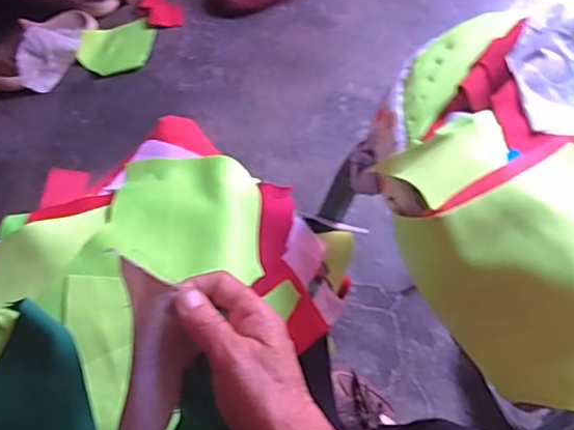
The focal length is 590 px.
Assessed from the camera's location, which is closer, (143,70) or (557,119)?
(557,119)

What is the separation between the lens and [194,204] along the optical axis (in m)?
0.502

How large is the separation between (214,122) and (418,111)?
20.62 inches

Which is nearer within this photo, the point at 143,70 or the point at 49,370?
the point at 49,370

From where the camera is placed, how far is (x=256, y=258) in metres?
0.501

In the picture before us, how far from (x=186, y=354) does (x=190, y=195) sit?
201mm

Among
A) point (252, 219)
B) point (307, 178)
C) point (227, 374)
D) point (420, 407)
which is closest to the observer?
point (227, 374)

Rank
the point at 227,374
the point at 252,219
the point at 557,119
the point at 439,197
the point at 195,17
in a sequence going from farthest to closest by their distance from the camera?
the point at 195,17 → the point at 252,219 → the point at 557,119 → the point at 439,197 → the point at 227,374

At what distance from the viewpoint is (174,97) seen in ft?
3.158

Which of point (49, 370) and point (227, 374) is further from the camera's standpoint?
point (49, 370)

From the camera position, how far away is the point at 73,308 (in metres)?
0.437

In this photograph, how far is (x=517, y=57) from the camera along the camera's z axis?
1.567ft

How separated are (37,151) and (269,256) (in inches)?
21.25

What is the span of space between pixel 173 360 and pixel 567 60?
1.220 ft

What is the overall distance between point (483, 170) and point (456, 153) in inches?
0.89

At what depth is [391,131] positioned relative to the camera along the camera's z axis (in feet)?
1.574

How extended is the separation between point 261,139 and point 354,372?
1.272ft

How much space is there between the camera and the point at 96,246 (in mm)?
466

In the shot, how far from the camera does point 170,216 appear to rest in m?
0.491

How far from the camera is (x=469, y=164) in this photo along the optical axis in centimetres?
43.3

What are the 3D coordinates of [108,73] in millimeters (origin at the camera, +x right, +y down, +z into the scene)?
(-305, -243, 966)

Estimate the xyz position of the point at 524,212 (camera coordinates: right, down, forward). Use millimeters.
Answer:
(157, -2, 417)

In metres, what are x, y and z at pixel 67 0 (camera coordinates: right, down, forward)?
(-0.388, -0.381, 0.992)
